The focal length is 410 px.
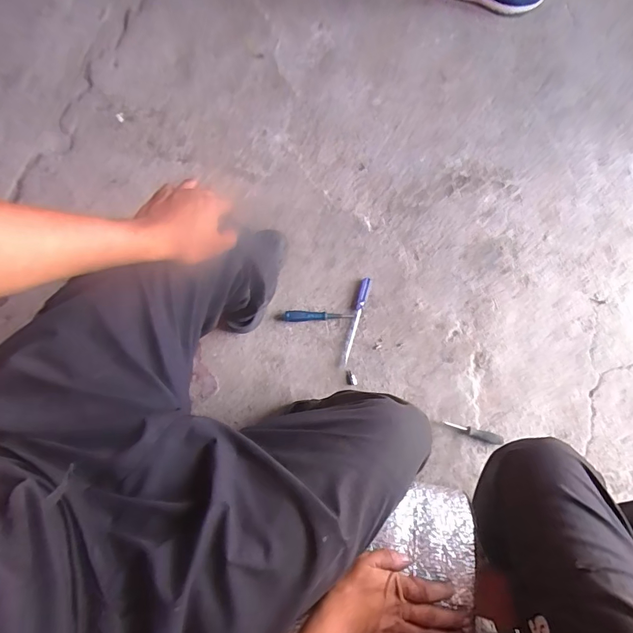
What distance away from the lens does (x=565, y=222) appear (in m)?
1.101

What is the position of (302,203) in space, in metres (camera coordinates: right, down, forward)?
(-0.036, -0.304, 1.094)

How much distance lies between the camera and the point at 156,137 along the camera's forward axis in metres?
1.149

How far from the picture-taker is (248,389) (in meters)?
0.987

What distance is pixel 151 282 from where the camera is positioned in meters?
0.479

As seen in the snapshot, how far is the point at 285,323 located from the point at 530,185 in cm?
78.4

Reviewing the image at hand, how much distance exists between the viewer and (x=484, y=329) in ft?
3.322

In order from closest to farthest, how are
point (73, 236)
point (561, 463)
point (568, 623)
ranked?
point (73, 236) → point (568, 623) → point (561, 463)

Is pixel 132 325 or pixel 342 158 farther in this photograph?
pixel 342 158

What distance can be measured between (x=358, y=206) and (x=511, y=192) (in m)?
0.426

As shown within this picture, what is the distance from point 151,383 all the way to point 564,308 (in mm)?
1000

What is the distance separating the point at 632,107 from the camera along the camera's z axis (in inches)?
46.27

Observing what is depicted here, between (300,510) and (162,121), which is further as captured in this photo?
(162,121)

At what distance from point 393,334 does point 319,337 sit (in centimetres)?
18.5

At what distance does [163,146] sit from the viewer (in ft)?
3.739

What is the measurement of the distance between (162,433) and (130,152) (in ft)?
3.237

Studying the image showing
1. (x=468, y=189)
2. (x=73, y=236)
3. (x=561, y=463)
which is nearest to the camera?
(x=73, y=236)

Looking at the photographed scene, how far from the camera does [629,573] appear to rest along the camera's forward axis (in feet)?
1.397

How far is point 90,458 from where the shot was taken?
0.403 metres

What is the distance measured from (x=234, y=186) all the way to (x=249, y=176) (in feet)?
0.182

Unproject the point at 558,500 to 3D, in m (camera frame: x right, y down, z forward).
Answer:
(0.282, 0.214, 0.473)

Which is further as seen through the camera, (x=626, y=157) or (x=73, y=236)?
(x=626, y=157)

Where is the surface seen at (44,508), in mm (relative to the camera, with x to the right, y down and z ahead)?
(-212, 150, 317)
